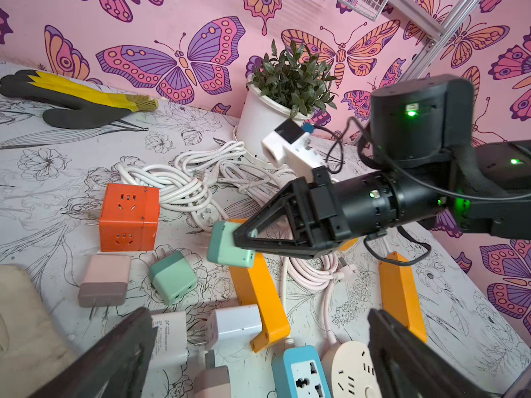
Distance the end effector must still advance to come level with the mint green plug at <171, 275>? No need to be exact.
Along where the gripper points, the separation between its tips and the mint green plug at <171, 275> is 13 centimetres.

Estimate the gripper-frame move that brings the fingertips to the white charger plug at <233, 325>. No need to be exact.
Relative to the gripper's fingertips, the white charger plug at <233, 325> is positioned 3 centimetres to the left, 13 centimetres down and 9 centimetres forward.

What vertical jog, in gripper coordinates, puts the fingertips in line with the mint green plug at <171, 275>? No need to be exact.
The gripper's vertical error to the mint green plug at <171, 275>, expressed in its own frame, is 11 centimetres down.

